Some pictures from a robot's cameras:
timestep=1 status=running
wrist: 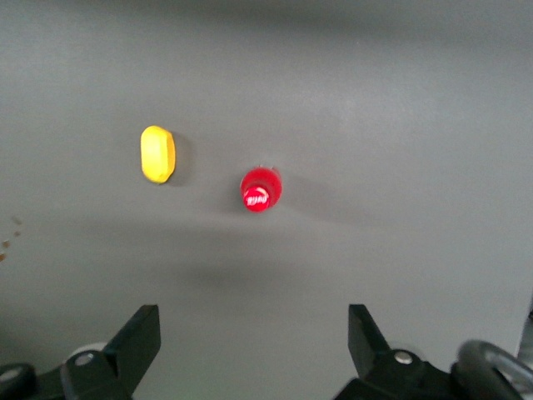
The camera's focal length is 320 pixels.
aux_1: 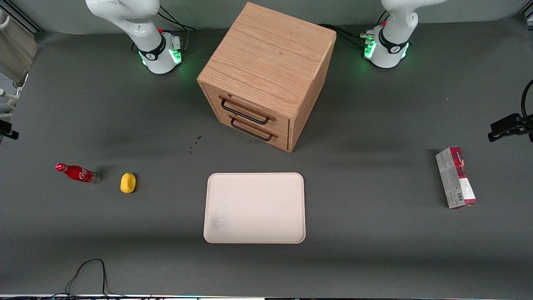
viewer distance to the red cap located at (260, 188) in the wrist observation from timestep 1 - 32.1 cm
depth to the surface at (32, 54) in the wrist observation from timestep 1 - 47.3 cm
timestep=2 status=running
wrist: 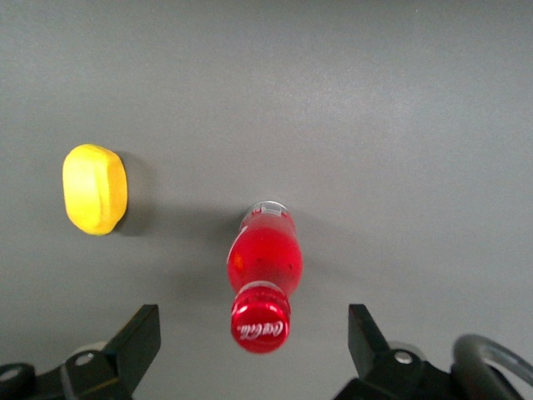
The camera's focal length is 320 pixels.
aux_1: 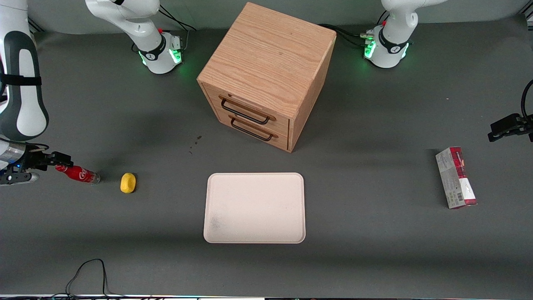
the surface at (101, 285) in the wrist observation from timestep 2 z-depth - 32.2 cm
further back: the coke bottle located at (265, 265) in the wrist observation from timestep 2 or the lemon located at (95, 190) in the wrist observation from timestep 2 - The lemon
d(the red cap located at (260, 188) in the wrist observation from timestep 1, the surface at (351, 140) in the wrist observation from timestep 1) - 22.7 cm
